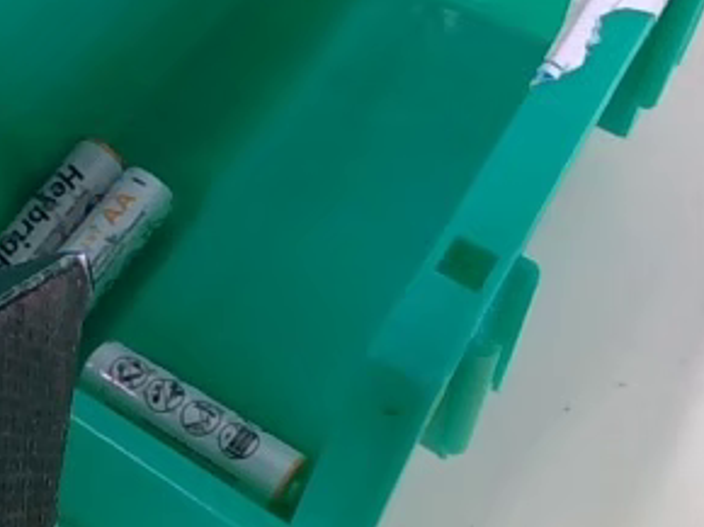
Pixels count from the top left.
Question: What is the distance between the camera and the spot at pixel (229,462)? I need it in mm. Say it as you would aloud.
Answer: one hundred eighty millimetres

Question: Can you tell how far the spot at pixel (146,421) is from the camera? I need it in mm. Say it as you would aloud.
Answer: one hundred eighty-three millimetres

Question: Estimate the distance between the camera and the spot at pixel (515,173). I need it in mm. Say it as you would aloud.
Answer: one hundred fifty-three millimetres

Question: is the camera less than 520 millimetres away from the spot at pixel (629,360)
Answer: yes

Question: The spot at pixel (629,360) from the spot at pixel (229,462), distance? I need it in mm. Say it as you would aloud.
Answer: eighty-nine millimetres

